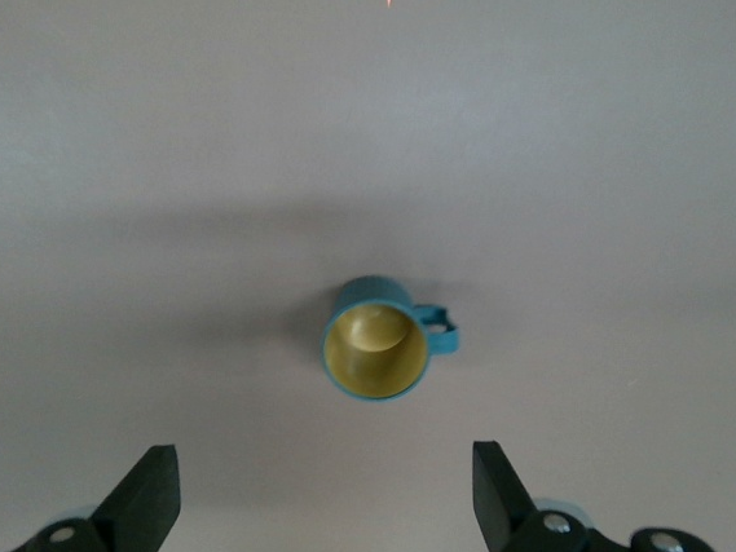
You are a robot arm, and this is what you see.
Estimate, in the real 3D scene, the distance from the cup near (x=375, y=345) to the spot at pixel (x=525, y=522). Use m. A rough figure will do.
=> 0.36
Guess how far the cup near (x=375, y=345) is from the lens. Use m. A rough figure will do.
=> 0.47
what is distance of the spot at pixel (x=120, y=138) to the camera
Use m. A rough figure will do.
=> 0.43
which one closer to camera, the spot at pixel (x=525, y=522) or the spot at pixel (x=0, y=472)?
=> spot at pixel (x=525, y=522)
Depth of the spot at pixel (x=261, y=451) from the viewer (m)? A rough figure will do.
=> 0.50
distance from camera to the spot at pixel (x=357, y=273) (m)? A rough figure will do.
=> 0.46
